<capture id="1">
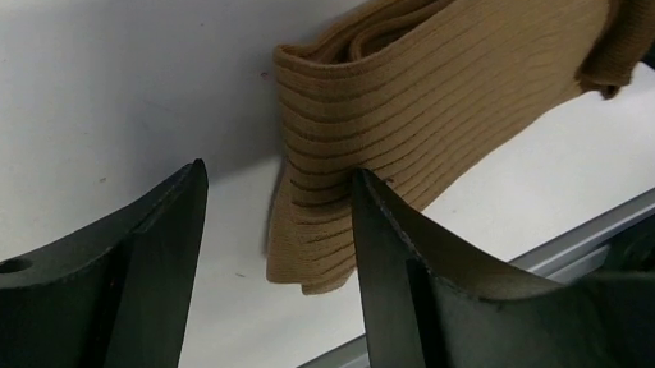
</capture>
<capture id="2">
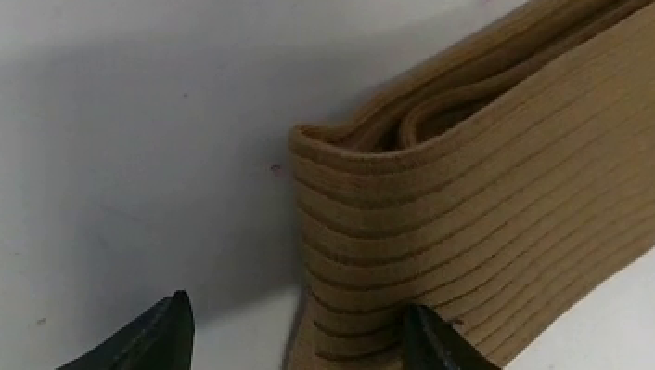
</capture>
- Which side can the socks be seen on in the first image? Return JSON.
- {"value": "right"}
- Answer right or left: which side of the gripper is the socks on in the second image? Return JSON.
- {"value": "right"}
